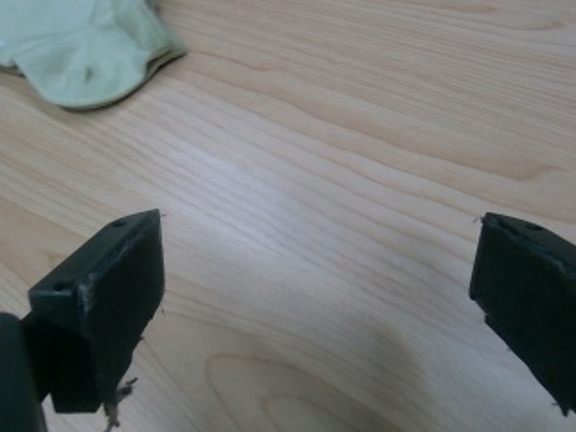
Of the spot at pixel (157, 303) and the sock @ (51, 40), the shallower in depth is the spot at pixel (157, 303).
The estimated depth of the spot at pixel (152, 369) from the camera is 13 centimeters.
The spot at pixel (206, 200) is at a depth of 16 centimeters.
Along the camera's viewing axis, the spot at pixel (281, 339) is 13 centimeters out.
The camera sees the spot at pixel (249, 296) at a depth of 14 centimeters.
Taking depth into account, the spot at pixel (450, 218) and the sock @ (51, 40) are 22 centimeters apart.
